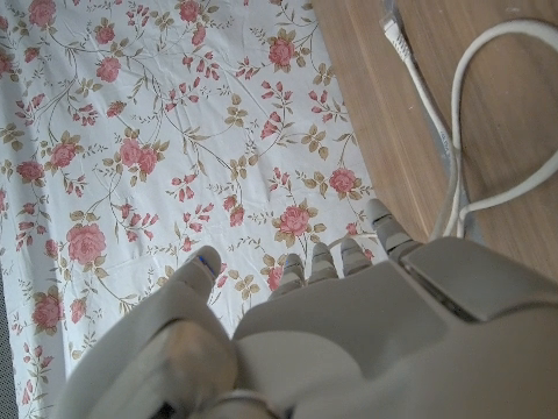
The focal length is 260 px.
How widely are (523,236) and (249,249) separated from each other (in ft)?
1.35

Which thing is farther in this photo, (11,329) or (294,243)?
(11,329)

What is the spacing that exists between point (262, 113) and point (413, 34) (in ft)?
1.18

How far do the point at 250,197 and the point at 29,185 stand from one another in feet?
1.78

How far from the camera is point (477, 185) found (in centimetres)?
20.6

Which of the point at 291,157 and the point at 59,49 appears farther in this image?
the point at 59,49

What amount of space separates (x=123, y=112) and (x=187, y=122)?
163 mm

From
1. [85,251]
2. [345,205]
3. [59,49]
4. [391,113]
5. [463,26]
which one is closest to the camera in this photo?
[463,26]

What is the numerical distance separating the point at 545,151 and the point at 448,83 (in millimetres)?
89

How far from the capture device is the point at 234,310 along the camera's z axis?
1.640ft

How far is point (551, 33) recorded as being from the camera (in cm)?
12.0

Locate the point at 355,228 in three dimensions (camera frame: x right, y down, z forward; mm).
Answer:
(146, 34, 494)

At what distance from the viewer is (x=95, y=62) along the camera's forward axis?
639mm

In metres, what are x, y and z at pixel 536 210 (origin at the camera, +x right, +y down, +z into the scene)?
(0.158, 0.000, 0.158)

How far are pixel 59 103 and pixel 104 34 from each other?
0.617 ft

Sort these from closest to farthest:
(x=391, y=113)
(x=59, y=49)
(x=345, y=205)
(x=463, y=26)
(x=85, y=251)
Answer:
(x=463, y=26) < (x=391, y=113) < (x=345, y=205) < (x=85, y=251) < (x=59, y=49)

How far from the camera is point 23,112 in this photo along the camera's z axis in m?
0.66

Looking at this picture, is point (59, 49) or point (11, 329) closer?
point (11, 329)

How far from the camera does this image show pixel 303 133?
531 mm

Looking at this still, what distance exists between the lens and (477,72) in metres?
0.17

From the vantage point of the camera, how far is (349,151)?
51.3 cm

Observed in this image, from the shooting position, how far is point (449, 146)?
0.700 feet

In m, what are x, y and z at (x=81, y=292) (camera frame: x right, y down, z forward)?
(-0.407, 0.158, 0.533)
